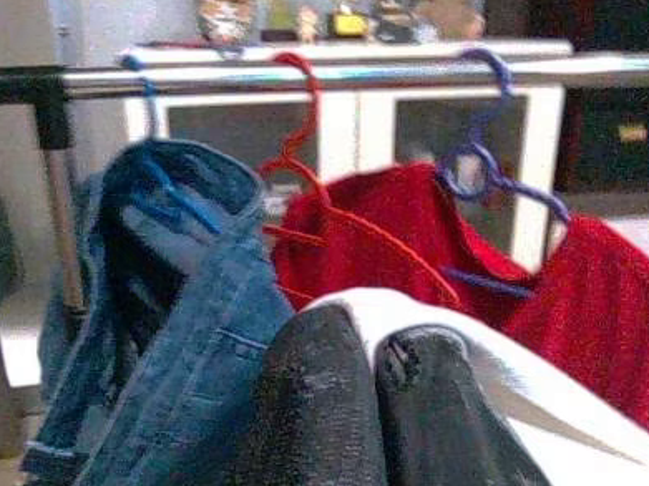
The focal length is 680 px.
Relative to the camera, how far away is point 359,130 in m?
1.005

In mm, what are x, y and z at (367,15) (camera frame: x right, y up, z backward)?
(80, 423, -1293)

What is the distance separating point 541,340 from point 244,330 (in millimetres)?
212

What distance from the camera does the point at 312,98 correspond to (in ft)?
1.504

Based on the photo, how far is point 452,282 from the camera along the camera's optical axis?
49.5 centimetres

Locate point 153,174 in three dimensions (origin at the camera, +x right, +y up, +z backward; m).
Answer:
(-0.117, 0.046, -0.462)

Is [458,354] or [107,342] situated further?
[107,342]

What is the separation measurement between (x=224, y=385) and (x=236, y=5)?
0.931 metres

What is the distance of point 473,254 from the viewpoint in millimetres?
490

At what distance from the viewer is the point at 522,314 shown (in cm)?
47.0

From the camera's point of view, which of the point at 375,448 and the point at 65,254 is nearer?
the point at 375,448

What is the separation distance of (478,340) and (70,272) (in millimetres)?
408

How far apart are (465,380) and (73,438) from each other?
42.7 centimetres

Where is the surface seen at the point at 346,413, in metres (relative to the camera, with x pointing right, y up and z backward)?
(0.002, -0.017, -0.067)

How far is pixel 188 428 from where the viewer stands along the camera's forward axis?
0.393m

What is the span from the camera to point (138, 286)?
1.508 ft

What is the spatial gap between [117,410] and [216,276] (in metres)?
0.098

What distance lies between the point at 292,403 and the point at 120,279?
0.416 metres

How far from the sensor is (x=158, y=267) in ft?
1.476

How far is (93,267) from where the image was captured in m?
0.450

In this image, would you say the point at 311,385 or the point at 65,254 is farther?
the point at 65,254
